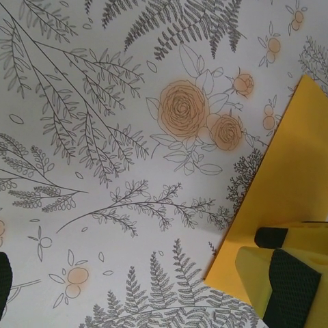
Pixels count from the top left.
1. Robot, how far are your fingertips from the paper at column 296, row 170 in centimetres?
19.6 centimeters
